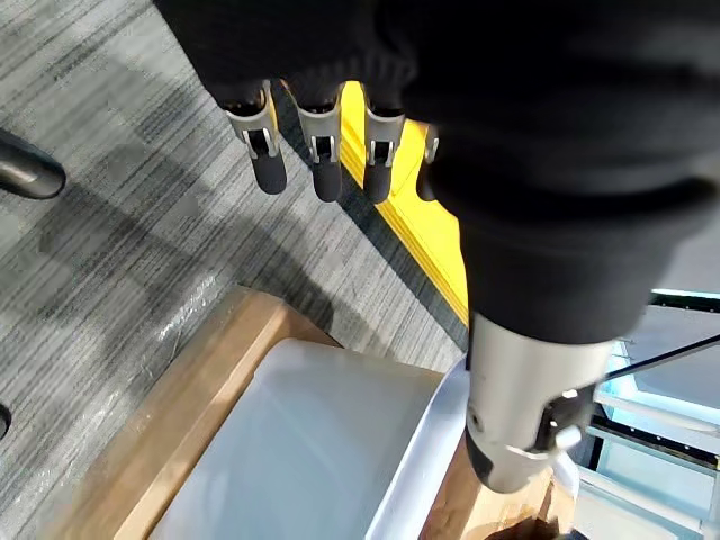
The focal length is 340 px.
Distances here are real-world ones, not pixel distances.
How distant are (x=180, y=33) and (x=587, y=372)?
0.115 m

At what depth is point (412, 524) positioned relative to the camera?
9.21 inches

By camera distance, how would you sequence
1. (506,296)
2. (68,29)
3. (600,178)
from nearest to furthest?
(600,178)
(506,296)
(68,29)

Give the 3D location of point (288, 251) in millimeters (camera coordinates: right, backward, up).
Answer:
(-152, -630, 52)

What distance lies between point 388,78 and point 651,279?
6.5 cm

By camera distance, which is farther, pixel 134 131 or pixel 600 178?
pixel 134 131

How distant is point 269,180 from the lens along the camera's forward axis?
0.481 feet

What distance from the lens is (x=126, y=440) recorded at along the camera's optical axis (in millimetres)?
481

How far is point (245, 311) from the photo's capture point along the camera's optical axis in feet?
1.859

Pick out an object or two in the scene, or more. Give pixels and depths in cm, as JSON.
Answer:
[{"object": "wooden pallet", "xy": [169, 439], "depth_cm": 47.3}]

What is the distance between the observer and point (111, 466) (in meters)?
0.470

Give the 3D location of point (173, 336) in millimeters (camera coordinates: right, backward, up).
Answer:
(-297, -515, -87)

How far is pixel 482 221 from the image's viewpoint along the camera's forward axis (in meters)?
0.068

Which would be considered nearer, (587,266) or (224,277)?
(587,266)

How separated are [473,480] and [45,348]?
0.520 meters

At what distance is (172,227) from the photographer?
20.12 inches

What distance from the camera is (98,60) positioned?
449 millimetres

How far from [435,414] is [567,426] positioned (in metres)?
0.184
